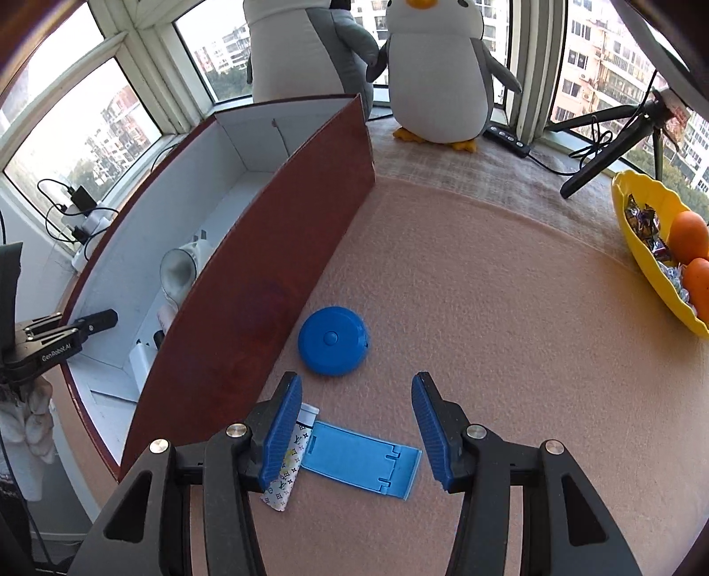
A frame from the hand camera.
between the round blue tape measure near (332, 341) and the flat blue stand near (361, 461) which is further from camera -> I'd go with the round blue tape measure.
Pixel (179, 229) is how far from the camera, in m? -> Roughly 0.260 metres from the viewpoint.
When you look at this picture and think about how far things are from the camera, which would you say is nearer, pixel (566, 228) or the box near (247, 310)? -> Going with the box near (247, 310).
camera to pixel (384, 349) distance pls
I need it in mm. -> About 193 millimetres from the camera.
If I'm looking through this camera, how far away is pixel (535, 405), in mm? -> About 156 millimetres from the camera.
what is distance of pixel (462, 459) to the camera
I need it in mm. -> About 67 millimetres from the camera.
